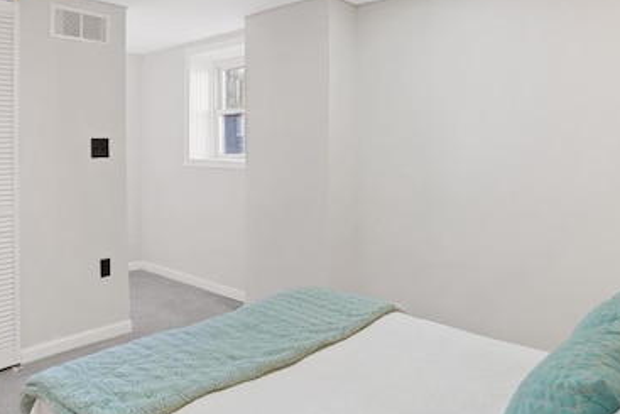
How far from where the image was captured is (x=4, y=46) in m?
2.82

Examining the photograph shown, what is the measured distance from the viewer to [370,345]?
200 centimetres

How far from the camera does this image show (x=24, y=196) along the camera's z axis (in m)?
3.03

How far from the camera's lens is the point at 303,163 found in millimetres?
3555

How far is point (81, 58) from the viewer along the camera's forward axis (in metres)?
3.25

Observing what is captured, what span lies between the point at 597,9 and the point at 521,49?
394 mm

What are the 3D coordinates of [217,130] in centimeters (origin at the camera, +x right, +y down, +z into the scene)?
(-93, -76, 486)

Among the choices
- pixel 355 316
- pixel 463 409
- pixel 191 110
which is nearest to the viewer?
pixel 463 409

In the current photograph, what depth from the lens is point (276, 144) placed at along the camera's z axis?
12.1 ft

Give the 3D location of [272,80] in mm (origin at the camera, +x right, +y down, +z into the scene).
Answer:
(-288, -947, 3676)

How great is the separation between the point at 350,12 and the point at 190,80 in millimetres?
1914

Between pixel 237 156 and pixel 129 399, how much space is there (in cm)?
351

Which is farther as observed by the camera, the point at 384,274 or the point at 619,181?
the point at 384,274

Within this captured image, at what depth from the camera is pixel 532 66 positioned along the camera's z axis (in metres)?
2.97

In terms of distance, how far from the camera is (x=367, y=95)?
3.60m

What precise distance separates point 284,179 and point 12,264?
1.89 m

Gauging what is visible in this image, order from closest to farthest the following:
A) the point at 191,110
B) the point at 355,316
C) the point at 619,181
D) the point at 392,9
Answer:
the point at 355,316, the point at 619,181, the point at 392,9, the point at 191,110

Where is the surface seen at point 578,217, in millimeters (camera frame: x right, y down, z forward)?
(1416, 43, 2899)

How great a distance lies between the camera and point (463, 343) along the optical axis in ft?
6.70

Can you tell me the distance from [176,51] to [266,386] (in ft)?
13.4

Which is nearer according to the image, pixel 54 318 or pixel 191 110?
pixel 54 318

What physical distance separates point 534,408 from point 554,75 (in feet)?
7.73
